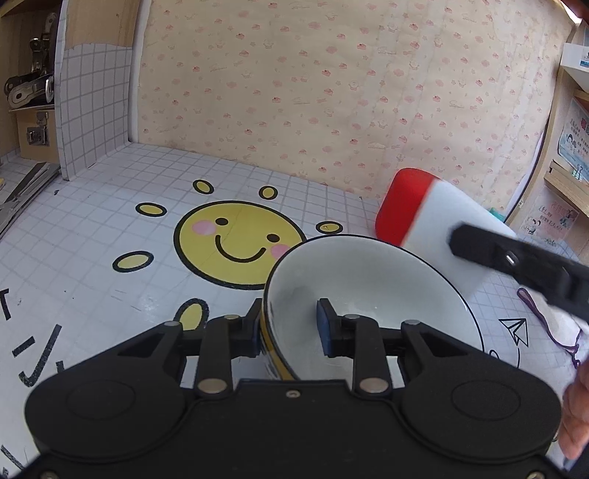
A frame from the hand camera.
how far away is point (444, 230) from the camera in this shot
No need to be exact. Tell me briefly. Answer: Depth: 141 mm.
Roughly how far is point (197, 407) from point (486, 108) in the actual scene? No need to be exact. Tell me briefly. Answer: approx 410 mm
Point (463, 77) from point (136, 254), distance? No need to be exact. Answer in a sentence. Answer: They're about 405 mm apart.
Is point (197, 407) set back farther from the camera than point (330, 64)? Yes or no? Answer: no
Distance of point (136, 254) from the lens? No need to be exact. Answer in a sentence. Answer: The depth is 191 mm.
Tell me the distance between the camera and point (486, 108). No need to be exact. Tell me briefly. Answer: Looks like 261 mm.
